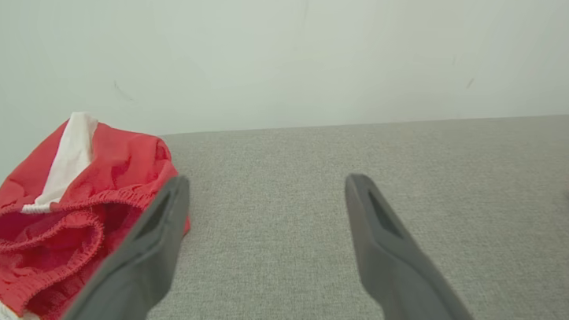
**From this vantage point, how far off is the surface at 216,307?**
Approximately 24.0 centimeters.

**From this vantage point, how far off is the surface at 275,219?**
Approximately 30.9 centimeters.

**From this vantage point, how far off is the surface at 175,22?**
Approximately 59.5 centimeters.

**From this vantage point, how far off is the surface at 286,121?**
Approximately 66.3 centimeters.

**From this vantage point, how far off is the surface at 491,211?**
Approximately 30.2 centimeters.

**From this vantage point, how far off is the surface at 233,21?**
Approximately 59.5 centimeters.

